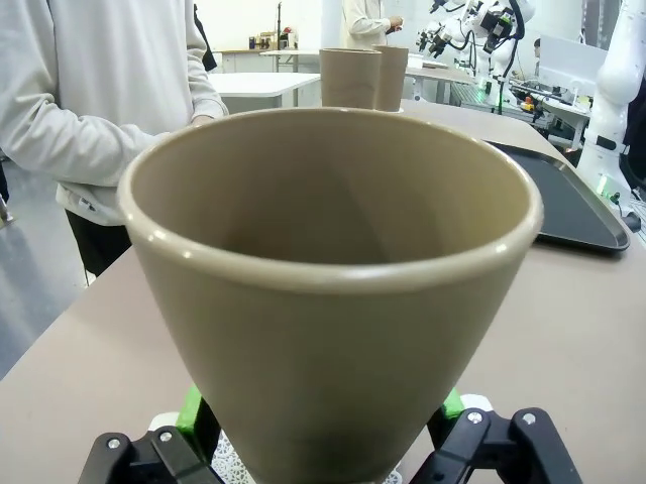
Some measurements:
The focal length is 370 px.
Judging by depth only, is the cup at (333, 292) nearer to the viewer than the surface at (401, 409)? Yes.
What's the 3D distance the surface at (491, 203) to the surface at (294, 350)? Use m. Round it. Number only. 0.06
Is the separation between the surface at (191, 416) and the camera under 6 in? Yes.
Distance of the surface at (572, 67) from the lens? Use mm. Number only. 1754
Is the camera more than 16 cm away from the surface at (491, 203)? No.
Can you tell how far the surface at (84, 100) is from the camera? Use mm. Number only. 419
